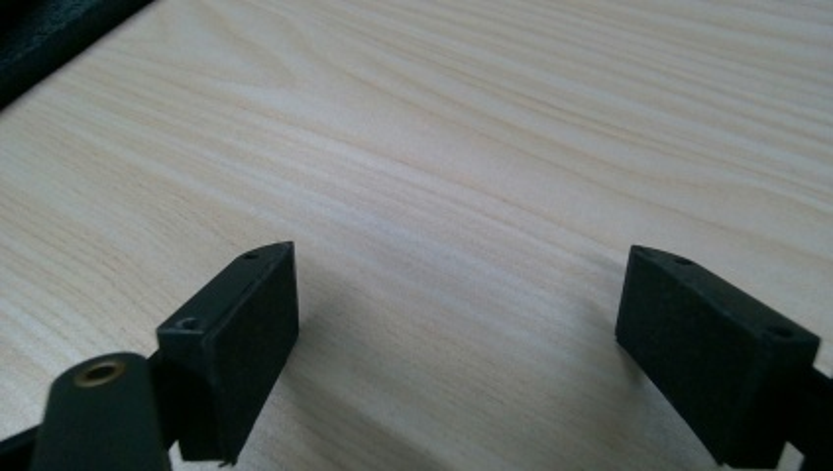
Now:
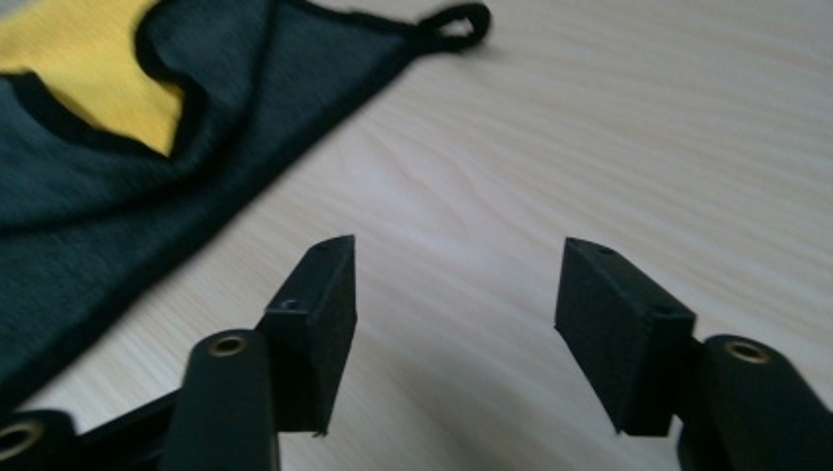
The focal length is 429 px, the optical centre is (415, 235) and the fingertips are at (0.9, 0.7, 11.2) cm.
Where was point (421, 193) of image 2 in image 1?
[249, 49]
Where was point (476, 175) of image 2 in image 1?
[309, 29]
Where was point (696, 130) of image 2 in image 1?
out of view
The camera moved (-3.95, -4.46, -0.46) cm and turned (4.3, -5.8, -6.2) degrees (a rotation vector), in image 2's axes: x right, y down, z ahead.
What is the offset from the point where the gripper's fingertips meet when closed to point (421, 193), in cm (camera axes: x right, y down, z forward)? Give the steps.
Same point in image 1: (249, 49)
Lens distortion: small
Corrected for the turn = (249, 49) rotated by (-4.3, 5.8, 6.2) degrees = (319, 78)
Parallax in y = 78 − 193 = -115 px
Pixels from centre = 78 − 235 = -157 px
Depth = (focal length × move down − pixels from centre × move ahead) / parallax = (429 × (-4.46) − (-157) × (-0.46)) / (-115) = (-1913.34 − 72.22) / (-115) = -1985.56 / (-115) = 17.3 cm
Right of the camera = (x − centre x) × depth / focal length = (421 − 415) × 17.3 / 429 = 0.2 cm
Down from the camera = (y − centre y) × depth / focal length = (193 − 235) × 17.3 / 429 = -1.7 cm
From the fingertips = (right, down, depth) − fingertips = (0.2, -1.7, 17.3) − (0.9, 0.7, 11.2) = (-0.7, -2.4, 6.1) cm
Between the fingers? no
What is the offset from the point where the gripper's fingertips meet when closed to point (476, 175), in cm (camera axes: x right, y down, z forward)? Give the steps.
Same point in image 1: (309, 29)
Lens distortion: small
Corrected for the turn = (309, 29) rotated by (-4.3, 5.8, 6.2) degrees = (377, 63)
Parallax in y = 63 − 175 = -112 px
Pixels from centre = 63 − 235 = -172 px
Depth = (focal length × move down − pixels from centre × move ahead) / parallax = (429 × (-4.46) − (-172) × (-0.46)) / (-112) = (-1913.34 − 79.12) / (-112) = -1992.46 / (-112) = 17.8 cm
Right of the camera = (x − centre x) × depth / focal length = (476 − 415) × 17.8 / 429 = 2.5 cm
Down from the camera = (y − centre y) × depth / focal length = (175 − 235) × 17.8 / 429 = -2.5 cm
From the fingertips = (right, down, depth) − fingertips = (2.5, -2.5, 17.8) − (0.9, 0.7, 11.2) = (1.6, -3.2, 6.6) cm
Between the fingers? no
